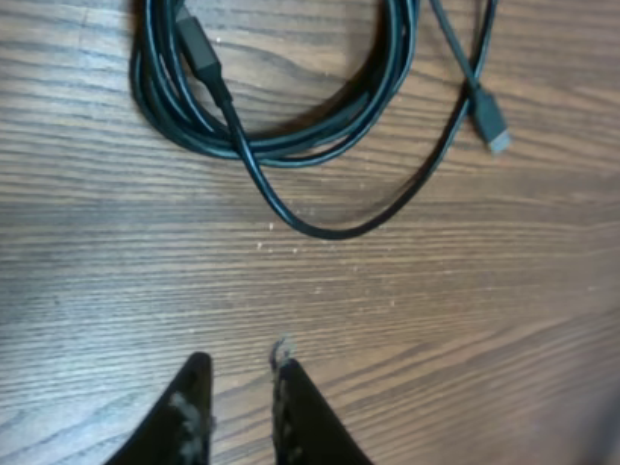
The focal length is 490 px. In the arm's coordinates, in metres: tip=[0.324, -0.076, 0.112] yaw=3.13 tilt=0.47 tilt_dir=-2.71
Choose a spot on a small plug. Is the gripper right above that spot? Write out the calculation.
Small plug: at (485, 112)
Going straight down, the gripper lands at: (123, 214)
Gap right in the picture ≈ 0.193 m
Gap up in the picture ≈ 0.039 m
Picture right, in the arm's axes = (cos(yaw), sin(yaw)) = (cos(3.13), sin(3.13)) = (-1.000, 0.012)
Picture up, in the arm's axes = (-sin(yaw), cos(yaw)) = (-0.012, -1.000)
Move = gap right * picture right + gap up * picture up = 0.193 * (-1.000, 0.012) + 0.039 * (-0.012, -1.000) = (-0.193, -0.037) m
Goal = tip + move = (0.324, -0.076) + (-0.193, -0.037) = (0.131, -0.113) m
Distance to move = sqrt((-0.193)^2 + (-0.037)^2) = 0.197 m
Lined up (within 0.02 m)? 0.197 >= 0.02, so no
